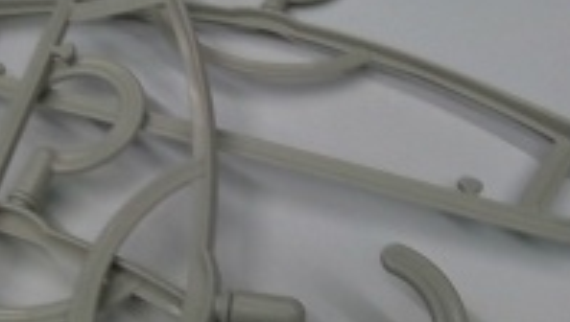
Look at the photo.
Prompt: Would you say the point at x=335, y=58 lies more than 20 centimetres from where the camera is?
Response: yes

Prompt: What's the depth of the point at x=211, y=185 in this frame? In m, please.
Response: roughly 0.252 metres

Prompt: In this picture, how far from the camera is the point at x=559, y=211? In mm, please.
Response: roughly 283 millimetres

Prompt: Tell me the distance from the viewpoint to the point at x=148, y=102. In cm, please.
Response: roughly 31.0 centimetres

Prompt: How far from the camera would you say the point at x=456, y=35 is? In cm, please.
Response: roughly 35.3 centimetres

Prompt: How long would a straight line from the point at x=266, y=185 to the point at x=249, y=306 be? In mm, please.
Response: roughly 78 millimetres

